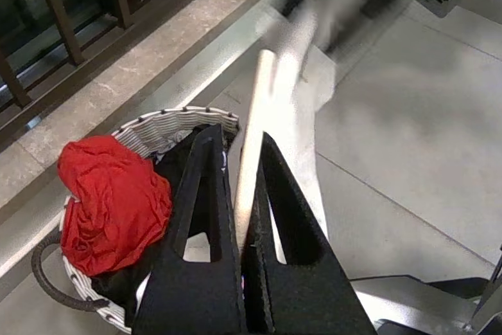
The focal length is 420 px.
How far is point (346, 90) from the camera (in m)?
1.158
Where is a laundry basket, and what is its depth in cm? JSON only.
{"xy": [151, 135], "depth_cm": 76.4}
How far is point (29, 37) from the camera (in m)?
0.738
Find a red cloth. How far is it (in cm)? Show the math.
Position in the image: (116, 218)
Edge pixels: (112, 137), (118, 269)
Span in the image = √((118 - 112)² + (269 - 137)²) = 132 px
Actual span ≈ 20.8 cm
Depth = focal length · actual span / span in the image = 420 · 20.8 / 132 = 66.2 cm
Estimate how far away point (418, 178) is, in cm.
101.4
